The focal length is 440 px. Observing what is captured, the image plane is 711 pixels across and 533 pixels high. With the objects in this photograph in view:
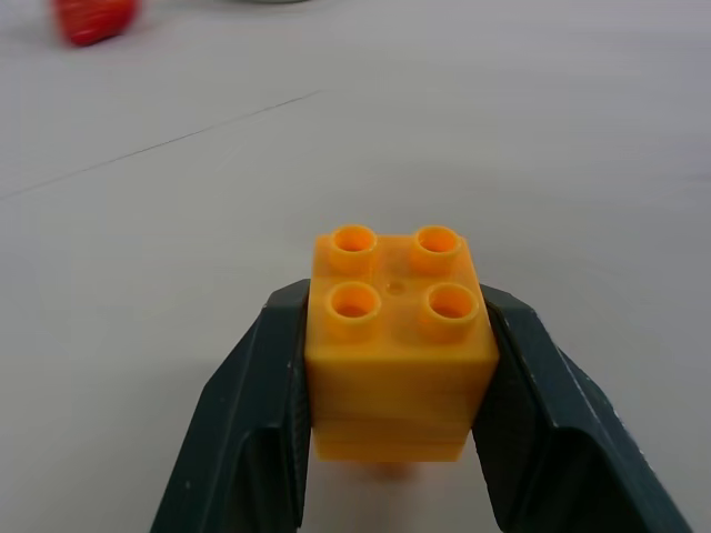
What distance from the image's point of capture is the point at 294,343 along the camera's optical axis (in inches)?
2.67

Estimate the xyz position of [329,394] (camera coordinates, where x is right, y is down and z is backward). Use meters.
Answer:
(-0.004, 0.022, -0.075)

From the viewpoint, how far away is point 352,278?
82 millimetres

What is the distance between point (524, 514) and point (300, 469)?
3.4 cm

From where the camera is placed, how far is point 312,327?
73 millimetres

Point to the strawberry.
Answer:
(96, 20)

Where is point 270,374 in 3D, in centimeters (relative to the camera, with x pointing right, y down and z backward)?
(-1.2, 1.5, -6.2)

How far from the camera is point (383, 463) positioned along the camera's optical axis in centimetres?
8.9

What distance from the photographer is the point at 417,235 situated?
3.31 inches

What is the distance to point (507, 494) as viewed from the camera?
0.219 feet

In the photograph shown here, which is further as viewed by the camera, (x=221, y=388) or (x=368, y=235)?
(x=368, y=235)

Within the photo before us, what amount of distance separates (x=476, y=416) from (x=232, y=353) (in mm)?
45

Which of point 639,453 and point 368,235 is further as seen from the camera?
point 368,235

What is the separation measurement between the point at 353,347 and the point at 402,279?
0.060 ft

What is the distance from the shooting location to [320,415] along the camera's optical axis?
0.08m

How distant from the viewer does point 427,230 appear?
8.6 centimetres

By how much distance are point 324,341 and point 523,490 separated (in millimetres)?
37
